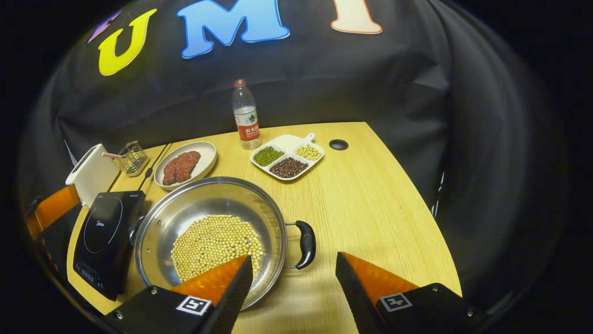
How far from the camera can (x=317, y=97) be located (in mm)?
564

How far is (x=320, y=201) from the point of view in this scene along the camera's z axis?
1.137 ft

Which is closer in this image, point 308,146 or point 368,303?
point 368,303

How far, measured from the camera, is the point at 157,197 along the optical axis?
38.3 cm

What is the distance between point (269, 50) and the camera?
44.9 centimetres

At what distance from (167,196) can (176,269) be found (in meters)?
0.15

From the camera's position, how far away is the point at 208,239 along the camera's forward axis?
27.6cm

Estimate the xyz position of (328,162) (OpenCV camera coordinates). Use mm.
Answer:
(79, -13, 443)

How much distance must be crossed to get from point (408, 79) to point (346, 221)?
586mm

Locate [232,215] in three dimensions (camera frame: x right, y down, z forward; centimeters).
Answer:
(-11.9, 10.0, 31.6)

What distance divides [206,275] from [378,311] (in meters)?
0.11

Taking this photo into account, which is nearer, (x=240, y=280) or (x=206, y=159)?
(x=240, y=280)

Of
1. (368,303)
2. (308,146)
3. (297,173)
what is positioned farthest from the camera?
(308,146)

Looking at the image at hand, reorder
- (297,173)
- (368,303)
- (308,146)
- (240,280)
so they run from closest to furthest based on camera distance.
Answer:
(368,303)
(240,280)
(297,173)
(308,146)

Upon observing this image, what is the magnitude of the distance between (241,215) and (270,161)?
181mm

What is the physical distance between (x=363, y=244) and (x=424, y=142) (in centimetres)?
56.0

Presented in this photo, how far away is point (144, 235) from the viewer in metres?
0.22

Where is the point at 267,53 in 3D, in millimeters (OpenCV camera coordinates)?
(-83, -397, 456)

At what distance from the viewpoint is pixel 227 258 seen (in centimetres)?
24.8

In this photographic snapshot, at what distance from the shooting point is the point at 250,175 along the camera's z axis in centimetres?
42.8

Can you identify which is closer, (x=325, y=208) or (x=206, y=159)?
(x=325, y=208)

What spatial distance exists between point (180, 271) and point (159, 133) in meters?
0.62

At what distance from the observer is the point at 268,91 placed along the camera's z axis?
54.3 centimetres
